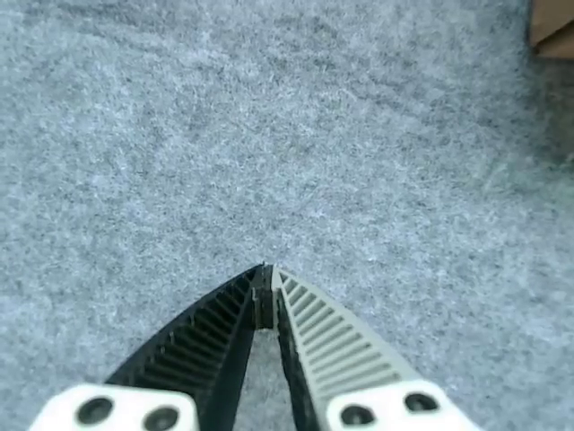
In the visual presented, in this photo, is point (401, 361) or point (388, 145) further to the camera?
point (388, 145)

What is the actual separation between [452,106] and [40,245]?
0.435 feet

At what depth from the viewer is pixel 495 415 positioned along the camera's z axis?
127 millimetres

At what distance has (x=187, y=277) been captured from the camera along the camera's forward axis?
126 millimetres

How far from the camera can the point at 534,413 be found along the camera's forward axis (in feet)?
0.416

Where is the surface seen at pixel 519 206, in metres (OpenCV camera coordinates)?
(0.072, -0.001, 0.123)

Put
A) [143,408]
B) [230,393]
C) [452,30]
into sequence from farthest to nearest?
[452,30], [230,393], [143,408]

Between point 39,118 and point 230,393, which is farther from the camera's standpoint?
point 39,118

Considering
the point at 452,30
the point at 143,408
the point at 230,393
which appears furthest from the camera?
the point at 452,30

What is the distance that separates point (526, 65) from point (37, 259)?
0.159 m

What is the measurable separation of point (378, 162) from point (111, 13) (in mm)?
92

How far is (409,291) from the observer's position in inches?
4.92

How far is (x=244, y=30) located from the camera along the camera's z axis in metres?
0.121

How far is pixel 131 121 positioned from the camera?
0.407 ft

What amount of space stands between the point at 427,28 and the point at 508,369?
10.6 cm

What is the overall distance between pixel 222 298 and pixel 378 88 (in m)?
0.076

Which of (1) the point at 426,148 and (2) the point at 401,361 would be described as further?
(1) the point at 426,148

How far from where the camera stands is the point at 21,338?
0.129 m

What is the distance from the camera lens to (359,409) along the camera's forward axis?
7.2cm

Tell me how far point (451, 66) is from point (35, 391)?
16.3 centimetres

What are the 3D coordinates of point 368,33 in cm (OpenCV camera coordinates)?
(2.6, -5.2, 12.1)

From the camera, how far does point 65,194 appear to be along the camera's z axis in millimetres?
126

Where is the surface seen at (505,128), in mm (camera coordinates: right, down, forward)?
(67, -24, 122)
